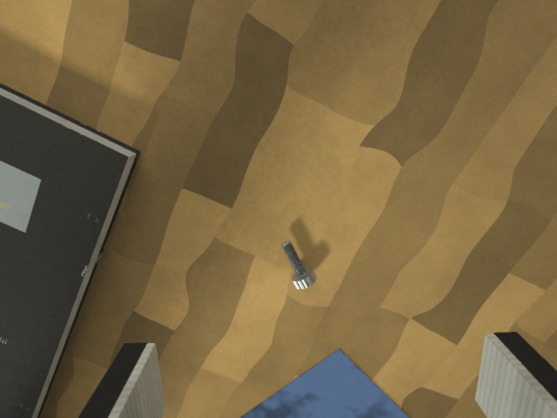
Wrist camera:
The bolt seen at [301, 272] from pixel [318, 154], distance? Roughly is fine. They're about 7cm apart.
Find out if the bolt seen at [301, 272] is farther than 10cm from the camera yes
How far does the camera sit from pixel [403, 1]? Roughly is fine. Approximately 17cm.
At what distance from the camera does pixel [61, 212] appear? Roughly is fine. About 20cm.
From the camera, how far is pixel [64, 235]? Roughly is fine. Roughly 20cm.
